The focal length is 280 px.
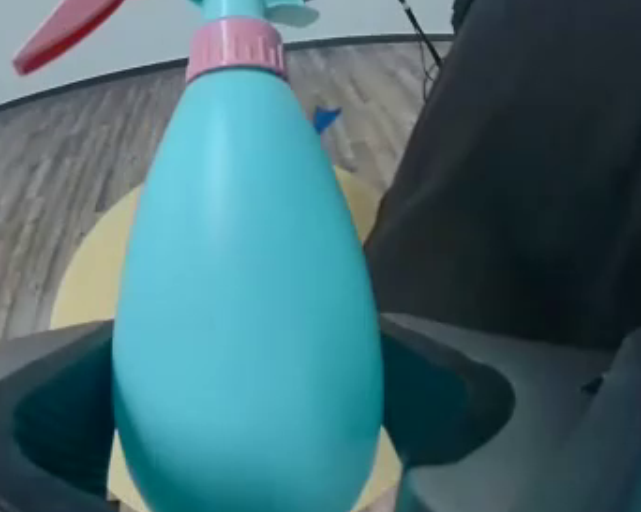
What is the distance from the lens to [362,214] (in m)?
0.542

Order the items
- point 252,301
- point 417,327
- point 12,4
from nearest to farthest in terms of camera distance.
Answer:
point 252,301 → point 417,327 → point 12,4

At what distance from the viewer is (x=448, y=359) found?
112 millimetres

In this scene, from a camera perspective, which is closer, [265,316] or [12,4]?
[265,316]

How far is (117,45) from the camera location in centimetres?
162.5

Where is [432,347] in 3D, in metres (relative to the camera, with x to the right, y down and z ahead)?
(0.042, 0.035, 0.111)

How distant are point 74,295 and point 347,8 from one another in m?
2.908

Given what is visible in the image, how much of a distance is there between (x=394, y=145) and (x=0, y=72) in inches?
151.57

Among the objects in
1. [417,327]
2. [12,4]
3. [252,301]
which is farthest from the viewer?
[12,4]

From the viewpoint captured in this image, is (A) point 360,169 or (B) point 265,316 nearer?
(B) point 265,316

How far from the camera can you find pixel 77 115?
5.527ft

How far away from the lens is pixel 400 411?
0.123 meters

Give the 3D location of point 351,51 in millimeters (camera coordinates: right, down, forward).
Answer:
(392, -1907, 2291)

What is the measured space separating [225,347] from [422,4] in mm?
3373

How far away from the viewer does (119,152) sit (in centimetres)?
156.5

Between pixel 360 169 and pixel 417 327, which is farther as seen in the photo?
pixel 360 169

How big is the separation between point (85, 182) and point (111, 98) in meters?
1.040

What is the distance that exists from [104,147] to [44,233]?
2.569 feet

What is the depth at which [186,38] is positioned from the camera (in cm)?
181.2

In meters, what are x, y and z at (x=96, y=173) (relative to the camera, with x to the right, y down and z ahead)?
(-1.505, -0.487, 1.476)

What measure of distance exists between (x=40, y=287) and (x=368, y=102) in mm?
2534

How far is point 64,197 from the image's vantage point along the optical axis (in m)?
1.375

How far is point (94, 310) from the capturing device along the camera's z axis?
0.424 meters
